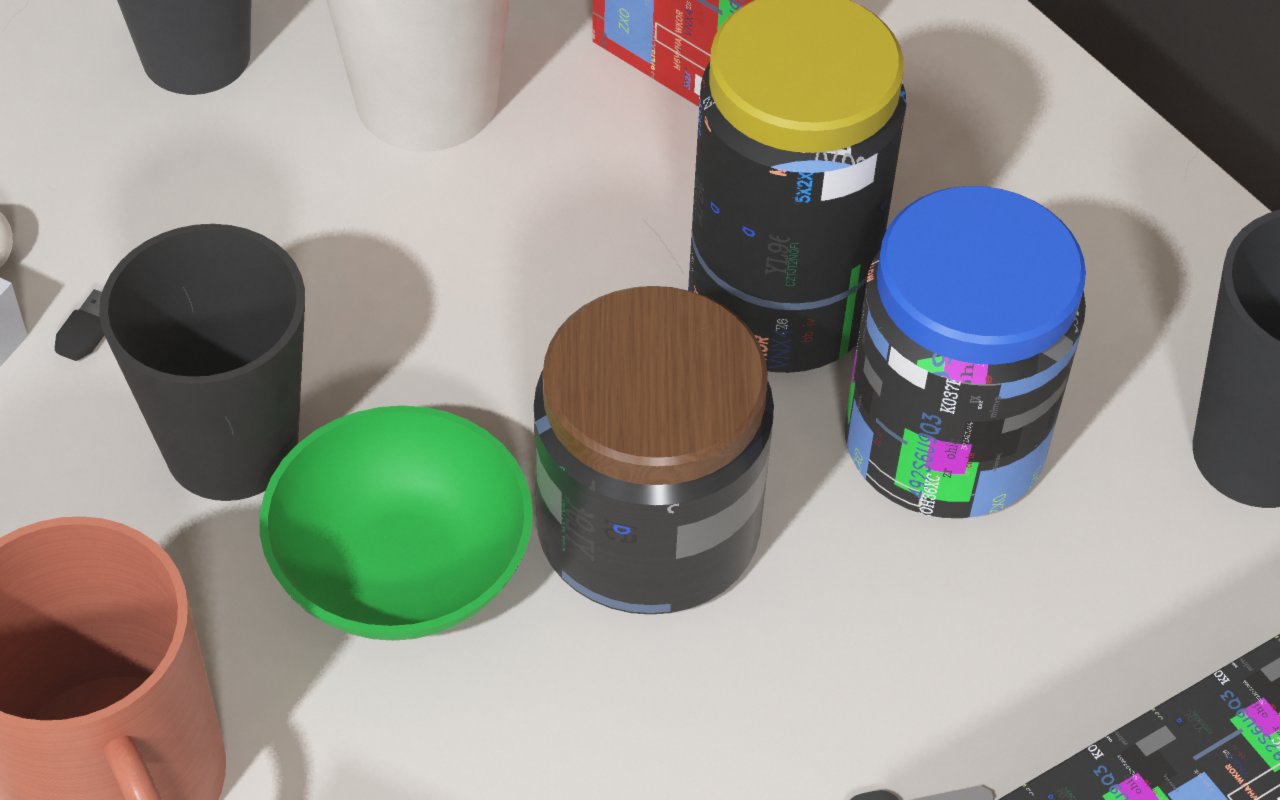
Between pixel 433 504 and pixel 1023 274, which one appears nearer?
pixel 1023 274

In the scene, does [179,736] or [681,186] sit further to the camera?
[681,186]

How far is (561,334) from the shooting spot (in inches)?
31.90

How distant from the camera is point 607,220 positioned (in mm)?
967

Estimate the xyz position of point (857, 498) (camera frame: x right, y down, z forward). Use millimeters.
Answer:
(81, 37, 889)

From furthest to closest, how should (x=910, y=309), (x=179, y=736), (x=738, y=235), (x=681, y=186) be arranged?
(x=681, y=186) > (x=738, y=235) > (x=910, y=309) > (x=179, y=736)

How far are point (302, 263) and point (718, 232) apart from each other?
182 millimetres

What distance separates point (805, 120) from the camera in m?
0.81

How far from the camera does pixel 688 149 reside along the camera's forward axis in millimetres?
990

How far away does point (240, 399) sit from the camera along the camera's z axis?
822 millimetres

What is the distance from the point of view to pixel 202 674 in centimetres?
76.7

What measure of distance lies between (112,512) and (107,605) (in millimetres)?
89

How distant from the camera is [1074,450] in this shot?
35.61 inches

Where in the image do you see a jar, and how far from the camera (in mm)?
(651, 449), 783 mm

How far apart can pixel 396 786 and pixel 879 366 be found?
22.1 cm

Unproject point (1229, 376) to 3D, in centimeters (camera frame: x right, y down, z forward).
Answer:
(20.7, -0.8, 84.1)

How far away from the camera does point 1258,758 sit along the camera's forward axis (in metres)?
0.79
